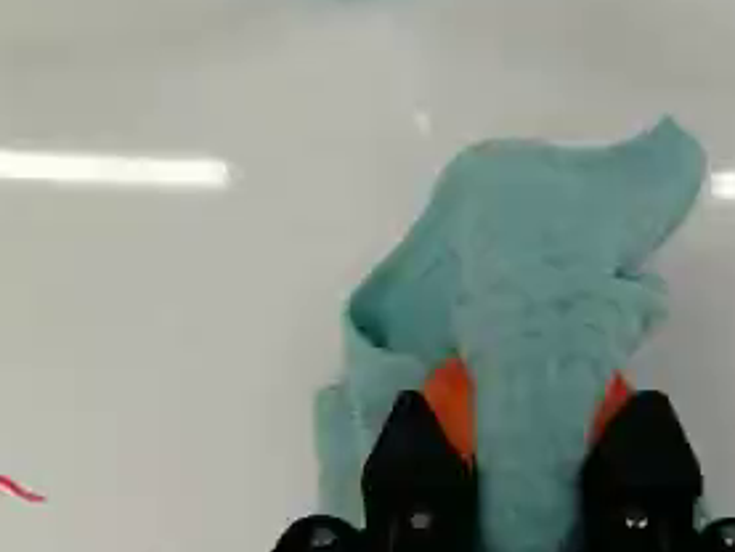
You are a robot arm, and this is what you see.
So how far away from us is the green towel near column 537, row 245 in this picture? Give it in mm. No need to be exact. 133 mm
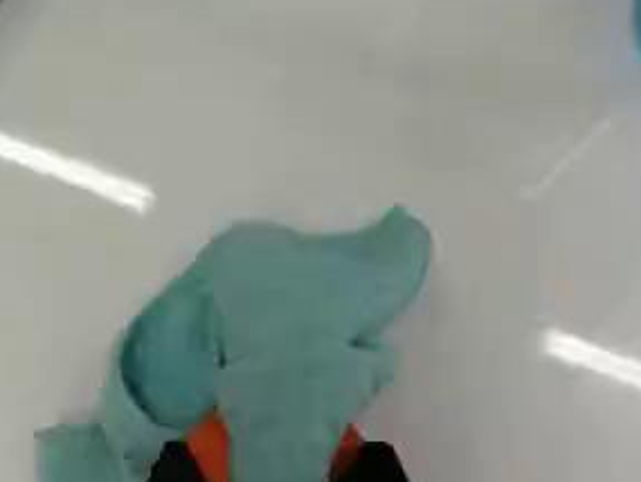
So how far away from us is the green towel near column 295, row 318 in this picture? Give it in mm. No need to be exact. 148 mm
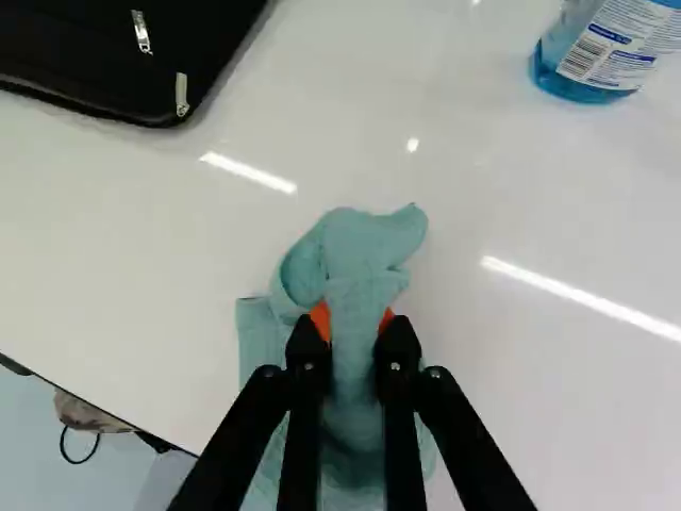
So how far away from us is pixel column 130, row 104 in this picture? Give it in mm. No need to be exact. 222 mm
